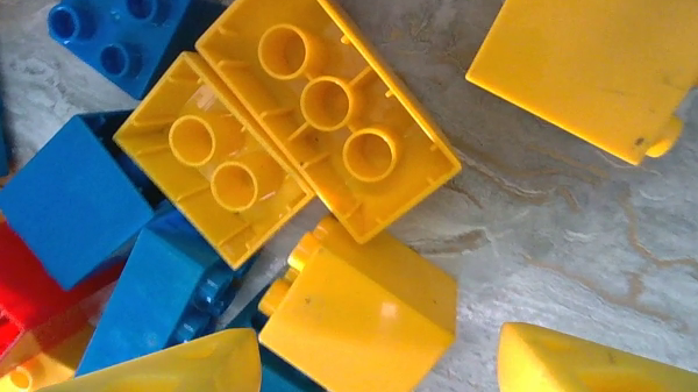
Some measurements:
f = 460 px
**How far forward is the blue bricks @ (163, 298), measured from the fingertips along where the gripper points? Answer in a sentence.**
In the gripper's forward direction, the gap from the tips to the blue bricks @ (163, 298) measures 23 mm.

